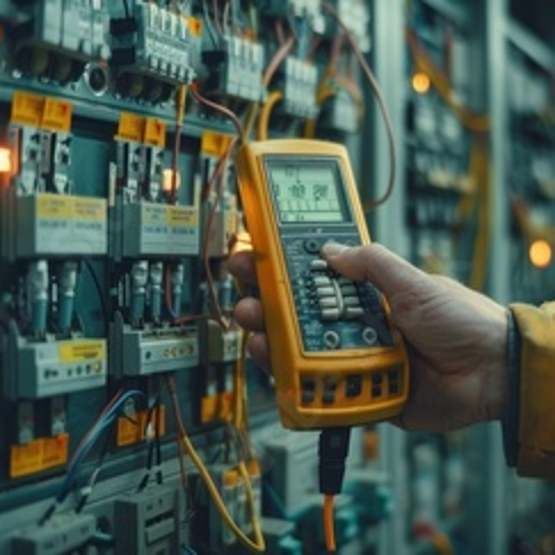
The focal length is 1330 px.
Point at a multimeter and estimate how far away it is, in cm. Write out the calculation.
Position in the image: (311, 295)
Opposite edges: (279, 140), (352, 423)
Size in pixels = √((352 − 279)² + (423 − 140)²) = 292 px
Physical size ≈ 19.6 cm
Depth = focal length × physical size / size in pixels = 1330 × 19.6 / 292 = 89.3 cm
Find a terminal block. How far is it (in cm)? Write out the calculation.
Position in the image: (53, 227)
Opposite edges: (3, 227), (106, 224)
Size in pixels = √((106 − 3)² + (227 − 224)²) = 103 px
Physical size ≈ 6.3 cm
Depth = focal length × physical size / size in pixels = 1330 × 6.3 / 103 = 81.3 cm
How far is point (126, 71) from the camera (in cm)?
90.0
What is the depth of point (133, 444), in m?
0.924
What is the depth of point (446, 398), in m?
0.982
